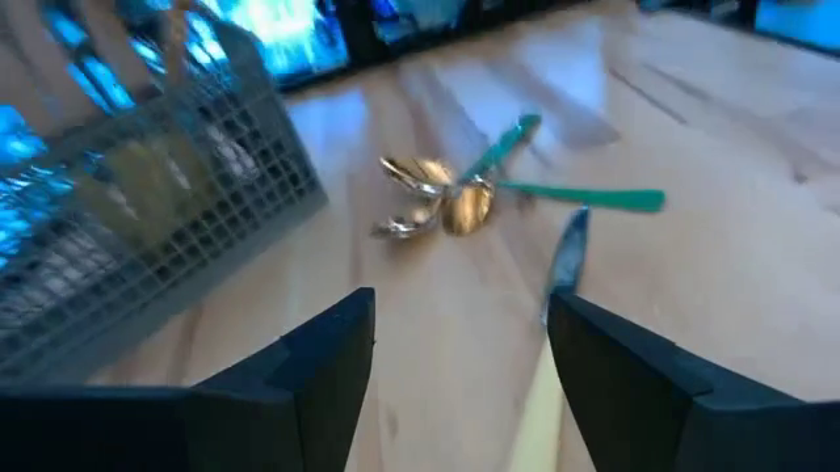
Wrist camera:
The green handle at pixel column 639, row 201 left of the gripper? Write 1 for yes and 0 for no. 0
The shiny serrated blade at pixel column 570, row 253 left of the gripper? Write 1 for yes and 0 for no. 0
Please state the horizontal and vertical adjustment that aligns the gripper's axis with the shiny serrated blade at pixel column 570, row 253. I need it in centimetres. right 8 cm / down 4 cm
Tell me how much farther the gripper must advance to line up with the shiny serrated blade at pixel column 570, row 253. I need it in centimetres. approx. 14 cm
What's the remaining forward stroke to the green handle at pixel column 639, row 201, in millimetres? approx. 167 mm
